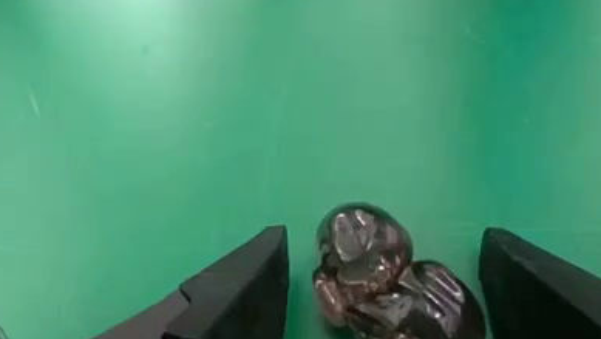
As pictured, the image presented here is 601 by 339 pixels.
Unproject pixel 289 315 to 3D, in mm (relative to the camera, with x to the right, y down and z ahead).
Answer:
(-2, 31, 108)

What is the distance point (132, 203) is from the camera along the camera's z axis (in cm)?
13.5

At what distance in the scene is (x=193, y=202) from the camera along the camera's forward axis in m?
0.13

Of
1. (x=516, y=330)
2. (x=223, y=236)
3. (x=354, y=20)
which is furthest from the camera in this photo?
(x=354, y=20)

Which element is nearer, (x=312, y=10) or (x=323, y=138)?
(x=323, y=138)

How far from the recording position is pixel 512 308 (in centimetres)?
8.7

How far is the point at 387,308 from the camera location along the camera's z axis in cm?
9.3

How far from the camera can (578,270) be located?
0.255 ft

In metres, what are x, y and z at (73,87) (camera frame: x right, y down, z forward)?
(-0.074, -0.027, 0.169)

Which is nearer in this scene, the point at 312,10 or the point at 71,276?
the point at 71,276

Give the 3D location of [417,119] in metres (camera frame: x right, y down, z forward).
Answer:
(0.033, -0.014, 0.136)

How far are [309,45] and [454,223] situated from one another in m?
0.08

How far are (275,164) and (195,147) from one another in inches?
0.98

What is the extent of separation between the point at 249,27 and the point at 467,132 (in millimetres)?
86

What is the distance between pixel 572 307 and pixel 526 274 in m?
0.01

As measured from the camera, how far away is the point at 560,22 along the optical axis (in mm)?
151

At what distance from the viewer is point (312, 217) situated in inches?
4.81

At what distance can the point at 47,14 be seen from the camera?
0.20 metres

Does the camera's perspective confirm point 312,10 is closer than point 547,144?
No

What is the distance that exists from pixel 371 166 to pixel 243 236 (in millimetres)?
37

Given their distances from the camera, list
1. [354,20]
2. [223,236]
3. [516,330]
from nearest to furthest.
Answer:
[516,330] → [223,236] → [354,20]

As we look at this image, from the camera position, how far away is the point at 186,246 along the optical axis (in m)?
0.12

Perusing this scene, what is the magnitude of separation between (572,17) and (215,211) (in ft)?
0.41
